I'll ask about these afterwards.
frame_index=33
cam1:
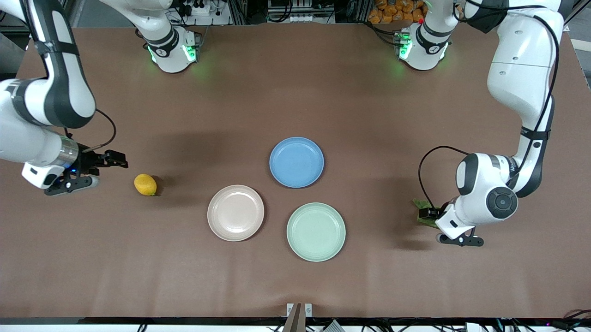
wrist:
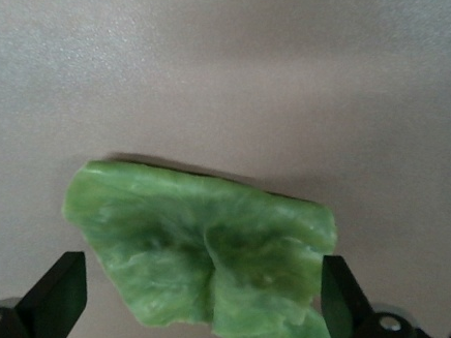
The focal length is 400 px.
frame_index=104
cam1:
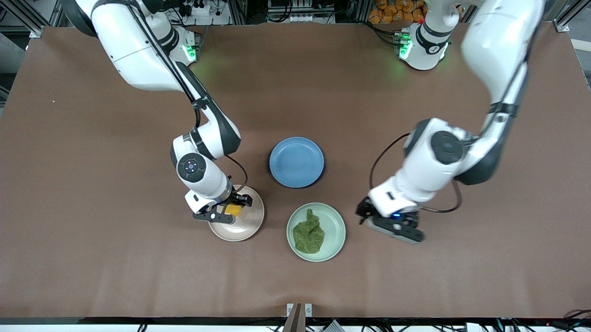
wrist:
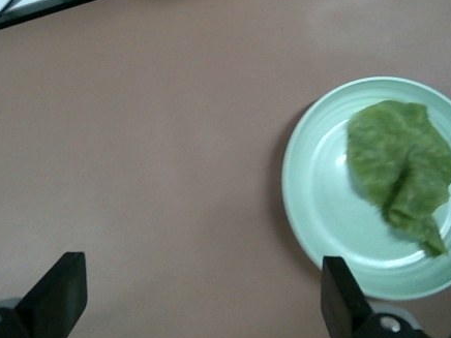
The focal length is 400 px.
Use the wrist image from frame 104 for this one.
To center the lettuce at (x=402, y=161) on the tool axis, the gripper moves 173 mm right and 7 mm up.
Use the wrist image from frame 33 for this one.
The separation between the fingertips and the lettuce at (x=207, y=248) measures 16 mm.
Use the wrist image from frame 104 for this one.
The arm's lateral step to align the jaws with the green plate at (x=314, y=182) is 89 mm right.
